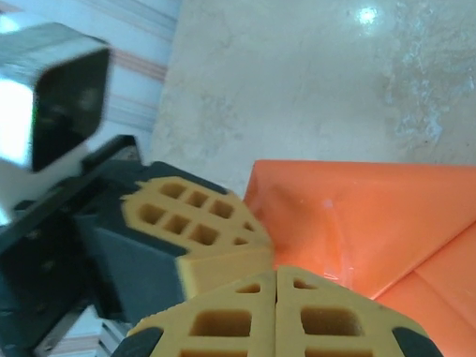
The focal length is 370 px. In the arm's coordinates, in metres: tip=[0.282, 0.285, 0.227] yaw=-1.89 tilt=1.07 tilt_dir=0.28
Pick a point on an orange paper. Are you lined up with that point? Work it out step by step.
Orange paper: pixel (465, 248)
Where the gripper would land if it went straight down: (396, 284)
Offset right in the picture ≈ 0.025 m
Offset up in the picture ≈ 0.011 m
Picture right, in the arm's axes = (cos(yaw), sin(yaw)) = (cos(-1.89), sin(-1.89)) = (-0.314, -0.949)
Picture up, in the arm's axes = (-sin(yaw), cos(yaw)) = (0.949, -0.314)
Move = offset right · picture right + offset up · picture up = 0.025 · (-0.314, -0.949) + 0.011 · (0.949, -0.314) = (0.003, -0.027) m
Goal = tip + move = (0.282, 0.285) + (0.003, -0.027) = (0.285, 0.258) m
Length of the move = √(0.003² + (-0.027)²) = 0.027 m
Lined up (within 0.02 m)? 0.027 ≥ 0.02, so no
